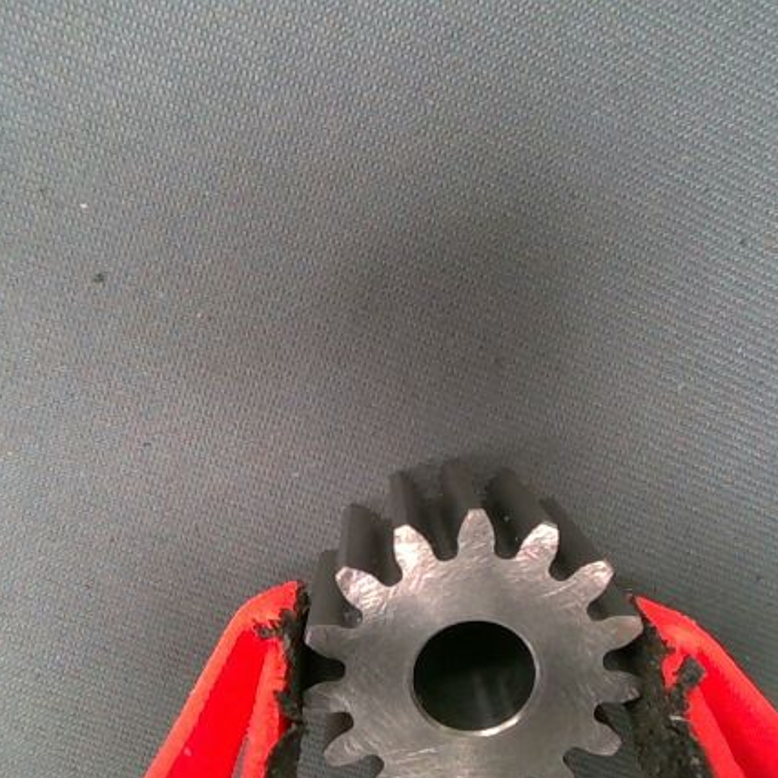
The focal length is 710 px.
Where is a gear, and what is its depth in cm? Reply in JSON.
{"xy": [491, 676], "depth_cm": 8.6}
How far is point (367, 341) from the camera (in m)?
0.101
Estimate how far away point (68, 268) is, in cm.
9.7
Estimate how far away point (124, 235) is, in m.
0.096
